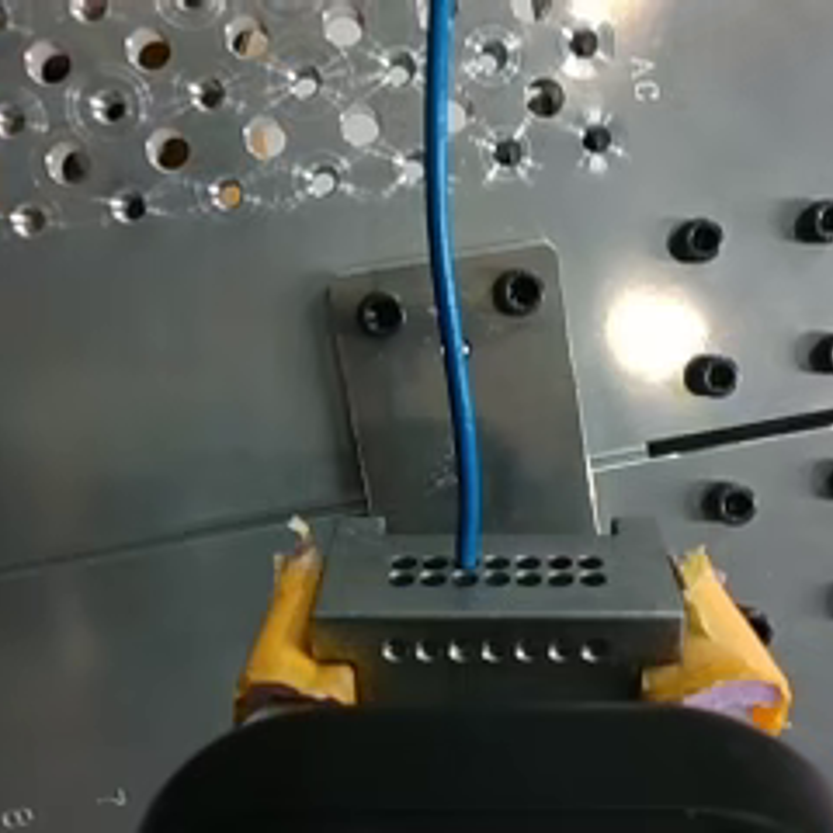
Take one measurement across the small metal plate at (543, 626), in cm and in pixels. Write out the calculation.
Actual span ≈ 4.2 cm
Opposite edges: (317, 612), (682, 612)
Span in pixels = 682 − 317 = 365 px
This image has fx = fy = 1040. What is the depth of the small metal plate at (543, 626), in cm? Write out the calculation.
Distance from the camera = focal length × actual span / span in pixels = 1040 × 4.2 / 365 = 12.0 cm
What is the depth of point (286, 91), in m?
0.219
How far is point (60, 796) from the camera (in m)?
0.230
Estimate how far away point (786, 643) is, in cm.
24.9
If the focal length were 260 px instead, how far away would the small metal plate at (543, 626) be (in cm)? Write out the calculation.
Distance from the camera = focal length × actual span / span in pixels = 260 × 4.2 / 365 = 3.0 cm
